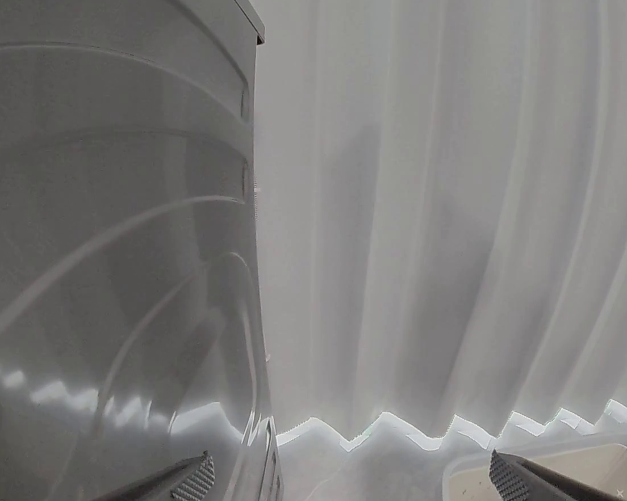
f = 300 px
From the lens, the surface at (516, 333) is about 56 centimeters away.
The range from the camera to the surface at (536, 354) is 53 centimeters.
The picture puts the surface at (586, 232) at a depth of 53 centimeters.
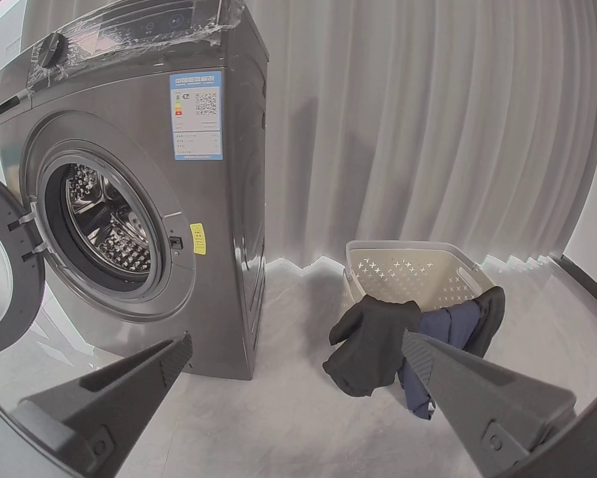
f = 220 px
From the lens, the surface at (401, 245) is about 63 centimeters away.
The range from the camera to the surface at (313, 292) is 93 centimeters.
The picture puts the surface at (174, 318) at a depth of 43 centimeters.
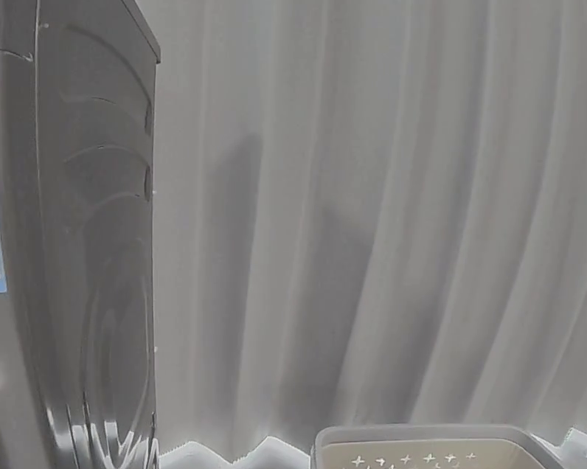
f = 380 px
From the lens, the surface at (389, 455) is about 49 centimeters away.
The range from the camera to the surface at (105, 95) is 29 centimeters.
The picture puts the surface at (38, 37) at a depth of 17 centimeters.
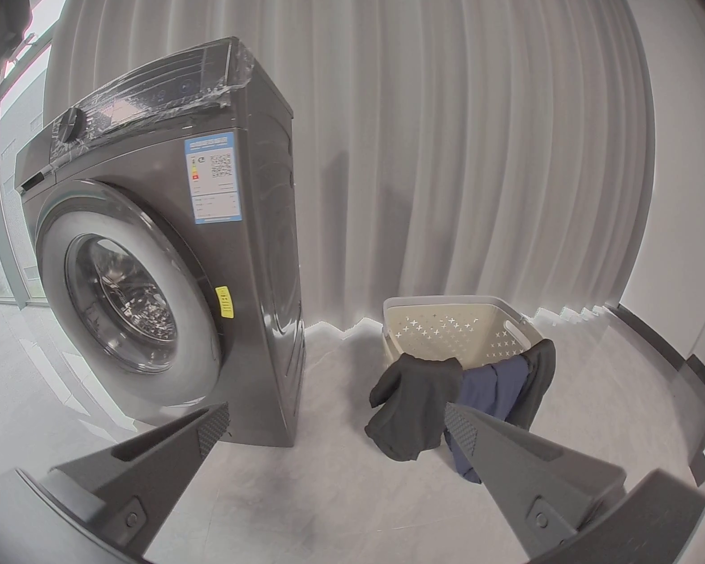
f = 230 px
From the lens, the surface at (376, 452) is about 55 centimeters away.
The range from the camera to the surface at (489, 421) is 8 centimeters.
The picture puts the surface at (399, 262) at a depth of 91 centimeters.
